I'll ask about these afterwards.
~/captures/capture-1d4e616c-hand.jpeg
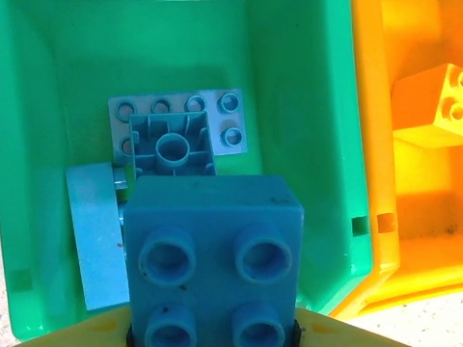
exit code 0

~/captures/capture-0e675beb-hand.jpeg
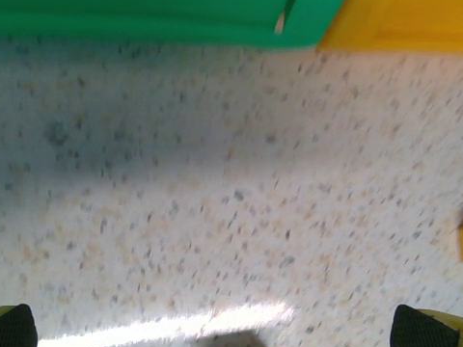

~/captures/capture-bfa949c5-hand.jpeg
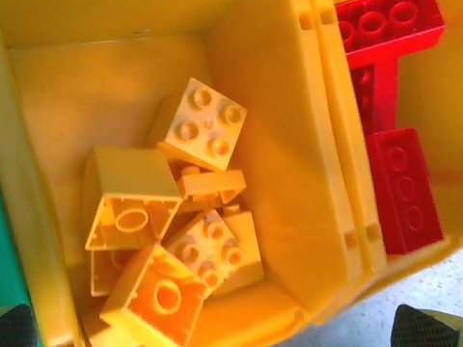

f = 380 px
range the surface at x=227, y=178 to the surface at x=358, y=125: 6cm
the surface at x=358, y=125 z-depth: 16cm
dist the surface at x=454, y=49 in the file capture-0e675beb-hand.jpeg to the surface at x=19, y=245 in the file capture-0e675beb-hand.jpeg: 17cm
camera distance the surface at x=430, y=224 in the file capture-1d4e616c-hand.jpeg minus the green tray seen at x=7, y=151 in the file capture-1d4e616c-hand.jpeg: 13cm
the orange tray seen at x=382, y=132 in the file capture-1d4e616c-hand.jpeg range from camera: 14cm
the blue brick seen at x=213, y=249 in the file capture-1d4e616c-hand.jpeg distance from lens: 7cm
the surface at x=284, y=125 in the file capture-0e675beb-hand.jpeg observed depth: 16cm
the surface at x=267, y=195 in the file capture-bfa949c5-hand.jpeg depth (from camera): 18cm
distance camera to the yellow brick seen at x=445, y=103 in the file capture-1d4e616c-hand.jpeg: 19cm
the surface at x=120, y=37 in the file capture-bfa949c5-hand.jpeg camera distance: 18cm
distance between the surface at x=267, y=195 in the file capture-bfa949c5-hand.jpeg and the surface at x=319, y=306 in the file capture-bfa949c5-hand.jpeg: 6cm
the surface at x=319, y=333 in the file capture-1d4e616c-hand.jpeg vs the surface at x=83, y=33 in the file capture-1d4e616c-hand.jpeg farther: The surface at x=83, y=33 in the file capture-1d4e616c-hand.jpeg
